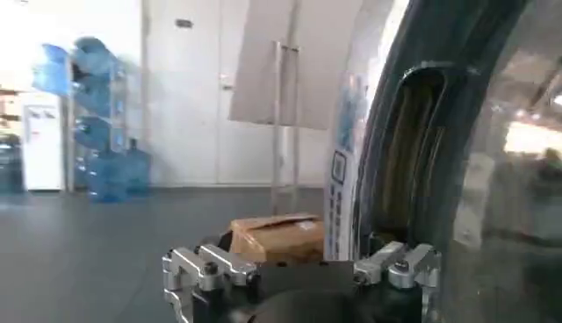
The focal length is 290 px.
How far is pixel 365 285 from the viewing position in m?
0.130

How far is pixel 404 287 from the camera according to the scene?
12.9 cm

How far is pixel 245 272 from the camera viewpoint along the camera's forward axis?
130 millimetres

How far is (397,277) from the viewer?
0.129 m
